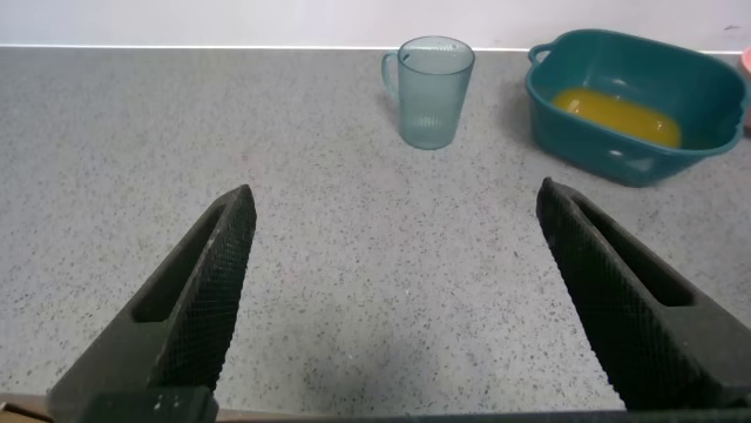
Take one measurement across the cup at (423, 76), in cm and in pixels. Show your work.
True size ≈ 12.5 cm
Edge pixels: (407, 143), (434, 37)
Apparent size = √((434 − 407)² + (143 − 37)²) = 109 px
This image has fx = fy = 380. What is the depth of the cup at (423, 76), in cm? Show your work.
Distance = focal length × true size / apparent size = 380 × 12.5 / 109 = 43.6 cm
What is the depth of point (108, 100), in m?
0.56
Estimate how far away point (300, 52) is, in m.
0.64
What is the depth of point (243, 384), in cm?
30.4
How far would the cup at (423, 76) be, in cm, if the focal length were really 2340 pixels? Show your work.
Distance = focal length × true size / apparent size = 2340 × 12.5 / 109 = 268.3 cm
